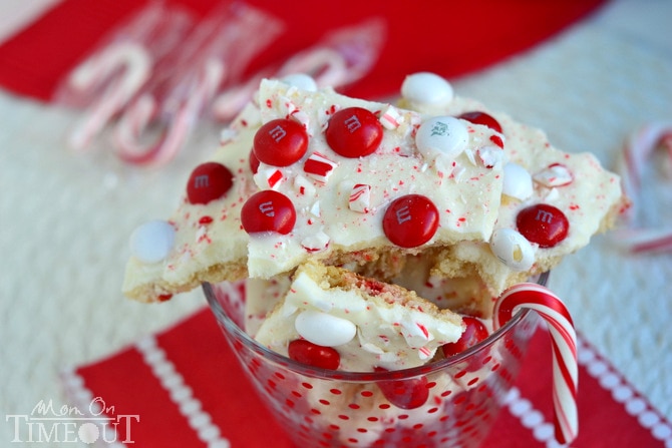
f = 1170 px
- how far the white chocolate peppermint bark located at column 370, row 178 from the candy cane located at column 177, row 117
A: 27.9 centimeters
B: 17.9 centimeters
- B
- Tell which is farther away: the white candy shell located at column 324, row 328 or the candy cane located at column 177, row 117.
A: the white candy shell
B: the candy cane
- B
- How long would the white candy shell located at column 324, row 328 be if I held it up to a ruler in cm?
- 1.3 centimeters.
- I'm about to grab the red m&m candy located at column 354, row 132. How wide is it in cm?
- 1.3 centimeters.
- How far apart, point to point, are the red m&m candy located at column 354, row 132 and the white candy shell located at column 324, row 328?
A: 14.0 centimeters
B: 2.6 centimeters
C: 8.0 centimeters
D: 4.6 centimeters
- D
